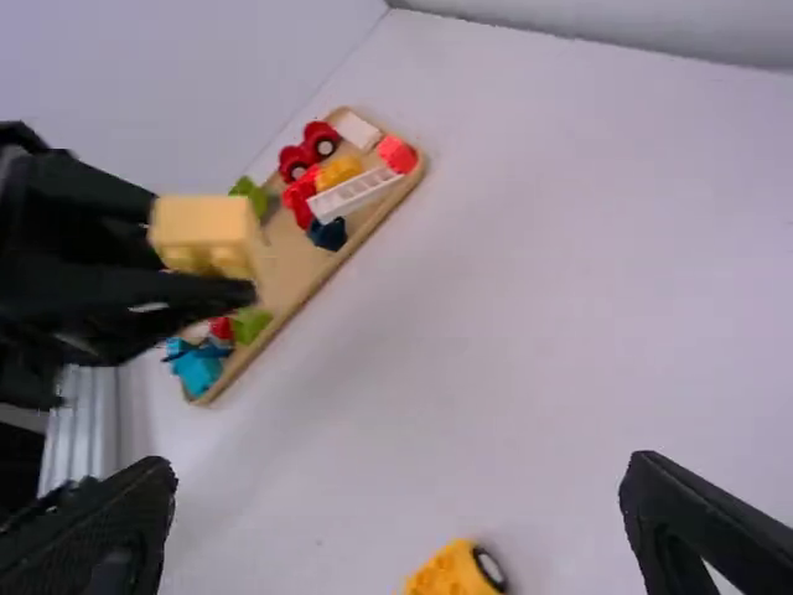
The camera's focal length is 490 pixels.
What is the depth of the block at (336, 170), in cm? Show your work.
Physical size ≈ 6.0 cm
Endpoints: (315, 181), (360, 160)
Size in the image = √((360 − 315)² + (181 − 160)²) = 50 px
Depth = focal length × physical size / size in the image = 490 × 6.0 / 50 = 58.8 cm
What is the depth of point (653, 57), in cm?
40.2
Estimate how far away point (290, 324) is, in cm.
51.8
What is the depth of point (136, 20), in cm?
64.5
